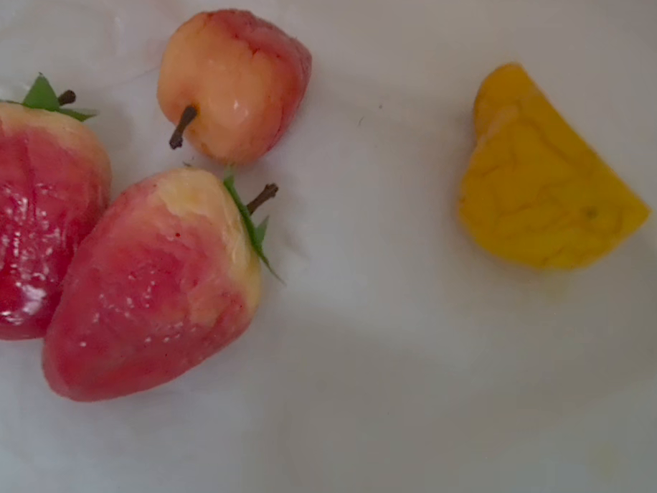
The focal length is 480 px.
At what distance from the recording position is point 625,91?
27.1cm

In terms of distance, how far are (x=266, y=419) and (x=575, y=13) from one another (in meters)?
0.26

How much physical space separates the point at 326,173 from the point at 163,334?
0.339ft

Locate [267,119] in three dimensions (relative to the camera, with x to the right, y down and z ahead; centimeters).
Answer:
(-2.3, -4.3, 17.7)

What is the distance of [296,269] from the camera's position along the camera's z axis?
19.1 centimetres

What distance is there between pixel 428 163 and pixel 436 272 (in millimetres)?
49

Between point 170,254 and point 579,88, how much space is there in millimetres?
224

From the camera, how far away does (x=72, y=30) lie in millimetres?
212

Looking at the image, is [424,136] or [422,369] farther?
[424,136]

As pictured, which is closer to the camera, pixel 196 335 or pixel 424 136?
pixel 196 335

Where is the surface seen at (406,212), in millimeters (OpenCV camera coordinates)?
(31, -13, 212)

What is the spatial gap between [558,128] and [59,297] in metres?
0.18

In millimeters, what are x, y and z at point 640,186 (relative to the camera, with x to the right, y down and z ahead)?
(140, -25, 247)

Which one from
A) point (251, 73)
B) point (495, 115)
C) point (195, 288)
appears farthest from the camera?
point (495, 115)

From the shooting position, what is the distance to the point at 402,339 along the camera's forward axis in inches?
7.48

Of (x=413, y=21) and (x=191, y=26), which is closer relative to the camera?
(x=191, y=26)

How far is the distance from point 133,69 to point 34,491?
165mm

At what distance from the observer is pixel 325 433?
0.560ft

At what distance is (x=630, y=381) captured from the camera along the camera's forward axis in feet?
0.67

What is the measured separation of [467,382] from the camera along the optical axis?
0.19 m

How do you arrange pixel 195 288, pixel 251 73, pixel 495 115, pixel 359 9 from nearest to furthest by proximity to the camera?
pixel 195 288 < pixel 251 73 < pixel 495 115 < pixel 359 9

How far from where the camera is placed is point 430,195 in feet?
0.71

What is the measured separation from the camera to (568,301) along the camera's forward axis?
0.699 ft
